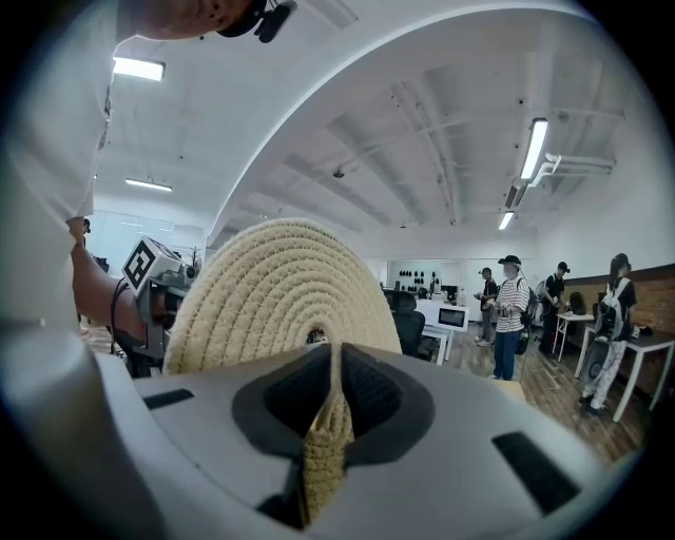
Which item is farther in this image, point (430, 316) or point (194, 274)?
point (430, 316)

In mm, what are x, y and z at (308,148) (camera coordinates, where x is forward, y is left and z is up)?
(2685, 553, 2359)

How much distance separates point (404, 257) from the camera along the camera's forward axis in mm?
5924

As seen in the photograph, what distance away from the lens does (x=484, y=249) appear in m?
4.10

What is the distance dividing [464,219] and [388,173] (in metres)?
3.52

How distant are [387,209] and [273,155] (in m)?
4.74

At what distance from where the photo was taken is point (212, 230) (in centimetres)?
338.1

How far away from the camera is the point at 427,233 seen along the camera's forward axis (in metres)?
5.53

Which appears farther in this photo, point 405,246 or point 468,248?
point 405,246

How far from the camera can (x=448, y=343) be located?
2125 millimetres

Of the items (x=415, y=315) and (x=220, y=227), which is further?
(x=220, y=227)

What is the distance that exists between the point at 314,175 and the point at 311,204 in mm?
1552

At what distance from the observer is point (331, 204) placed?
4.99m

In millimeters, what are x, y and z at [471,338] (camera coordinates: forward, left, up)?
(2905, -3199, -1666)

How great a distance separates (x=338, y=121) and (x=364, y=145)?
26.70 inches

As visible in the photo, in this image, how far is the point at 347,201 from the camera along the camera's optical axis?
15.601 ft

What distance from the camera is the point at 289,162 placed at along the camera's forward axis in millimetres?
3080
